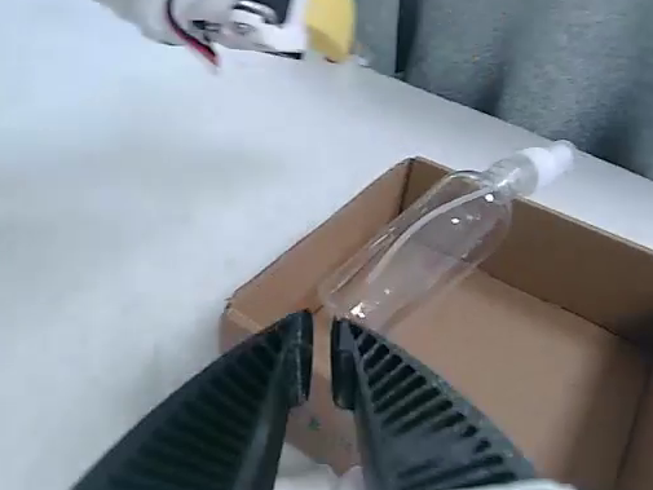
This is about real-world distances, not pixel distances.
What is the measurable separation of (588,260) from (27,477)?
26.3cm

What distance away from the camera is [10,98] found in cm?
47.4

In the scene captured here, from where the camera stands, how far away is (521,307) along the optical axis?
0.314m

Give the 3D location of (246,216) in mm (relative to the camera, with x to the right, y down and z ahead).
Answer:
(-50, -18, 371)

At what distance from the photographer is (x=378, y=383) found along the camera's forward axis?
109 millimetres

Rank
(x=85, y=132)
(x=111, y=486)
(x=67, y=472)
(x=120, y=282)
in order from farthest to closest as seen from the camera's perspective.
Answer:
(x=85, y=132)
(x=120, y=282)
(x=67, y=472)
(x=111, y=486)

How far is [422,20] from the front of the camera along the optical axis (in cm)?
51.8

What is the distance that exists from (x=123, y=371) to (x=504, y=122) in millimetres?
372

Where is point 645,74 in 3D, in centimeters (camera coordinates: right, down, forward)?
(22.5, -12.1, 40.2)

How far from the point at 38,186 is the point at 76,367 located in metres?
0.160

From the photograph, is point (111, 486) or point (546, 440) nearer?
point (111, 486)

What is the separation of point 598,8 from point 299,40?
1.035ft

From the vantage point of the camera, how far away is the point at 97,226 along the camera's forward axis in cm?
34.9

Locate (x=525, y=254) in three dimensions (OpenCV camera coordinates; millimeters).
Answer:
(108, 5, 309)

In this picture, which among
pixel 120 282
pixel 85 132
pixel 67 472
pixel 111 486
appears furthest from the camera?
pixel 85 132

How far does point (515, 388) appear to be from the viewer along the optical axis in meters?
0.271

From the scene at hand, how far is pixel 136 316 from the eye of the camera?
0.966 feet

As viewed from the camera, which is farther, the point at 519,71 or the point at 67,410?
the point at 519,71

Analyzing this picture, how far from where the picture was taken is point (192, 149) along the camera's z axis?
0.434m

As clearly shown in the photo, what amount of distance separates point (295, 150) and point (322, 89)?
117 millimetres

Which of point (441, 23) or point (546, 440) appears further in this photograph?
point (441, 23)

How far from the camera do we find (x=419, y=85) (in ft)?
1.798

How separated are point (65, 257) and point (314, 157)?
192 millimetres
